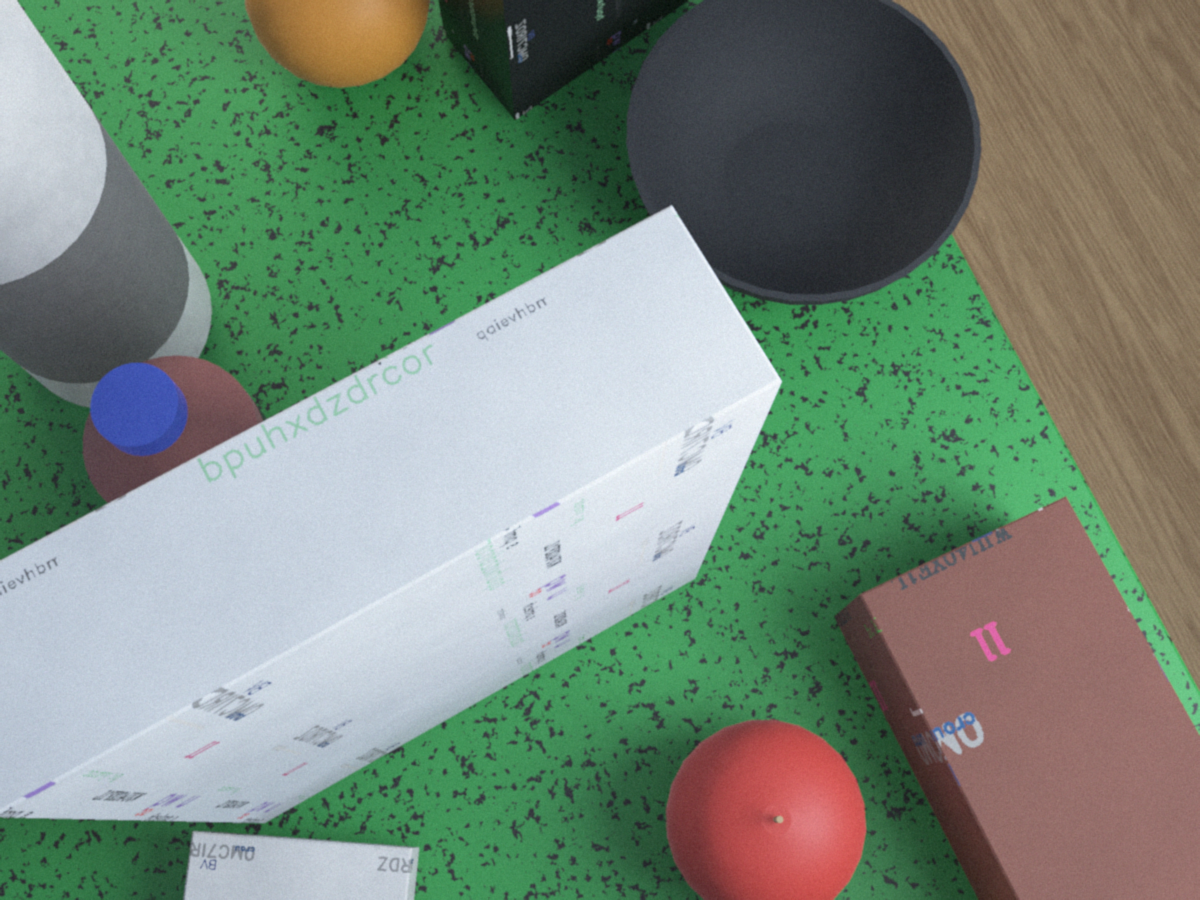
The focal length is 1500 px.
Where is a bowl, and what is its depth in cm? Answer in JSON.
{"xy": [805, 143], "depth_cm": 70.3}
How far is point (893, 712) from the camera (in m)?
0.622
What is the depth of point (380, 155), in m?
0.703
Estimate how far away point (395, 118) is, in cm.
70.8
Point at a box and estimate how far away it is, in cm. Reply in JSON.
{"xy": [382, 547], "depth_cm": 35.5}
